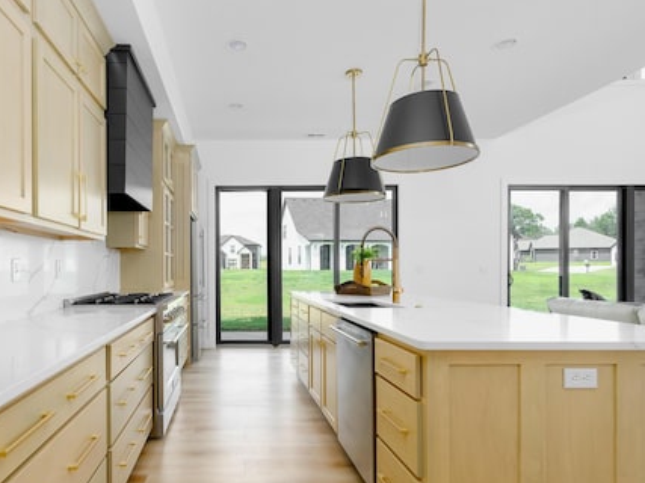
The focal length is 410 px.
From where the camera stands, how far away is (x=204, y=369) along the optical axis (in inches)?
168

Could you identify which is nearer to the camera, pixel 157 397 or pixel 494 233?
pixel 157 397

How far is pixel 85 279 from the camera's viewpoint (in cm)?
272

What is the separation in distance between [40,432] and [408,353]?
3.97 ft

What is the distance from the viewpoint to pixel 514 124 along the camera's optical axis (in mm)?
5459

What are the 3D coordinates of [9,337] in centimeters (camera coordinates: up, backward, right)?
(-35, -135, -116)

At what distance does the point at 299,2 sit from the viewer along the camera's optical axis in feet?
9.00

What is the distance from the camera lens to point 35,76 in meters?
1.60

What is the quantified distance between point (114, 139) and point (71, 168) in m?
0.63

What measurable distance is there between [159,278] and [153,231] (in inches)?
17.6

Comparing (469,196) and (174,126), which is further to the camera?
(469,196)

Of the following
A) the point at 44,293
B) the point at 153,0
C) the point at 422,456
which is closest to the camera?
the point at 422,456

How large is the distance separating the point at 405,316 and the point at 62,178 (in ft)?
5.98

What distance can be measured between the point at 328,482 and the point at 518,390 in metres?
1.16

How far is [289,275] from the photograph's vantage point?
5.87 m

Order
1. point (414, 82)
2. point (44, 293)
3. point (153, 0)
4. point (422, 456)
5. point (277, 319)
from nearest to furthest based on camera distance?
point (422, 456)
point (44, 293)
point (153, 0)
point (414, 82)
point (277, 319)

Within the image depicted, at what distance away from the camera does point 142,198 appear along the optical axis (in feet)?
9.72

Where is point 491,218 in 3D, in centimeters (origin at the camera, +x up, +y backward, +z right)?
(31, -634, 242)

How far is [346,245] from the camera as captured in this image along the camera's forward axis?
19.9 feet

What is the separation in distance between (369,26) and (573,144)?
469cm

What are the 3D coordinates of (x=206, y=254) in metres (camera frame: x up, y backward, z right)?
(-0.19, -5.61, -1.67)

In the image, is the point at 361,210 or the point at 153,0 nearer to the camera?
the point at 153,0

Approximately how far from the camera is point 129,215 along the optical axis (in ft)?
10.6
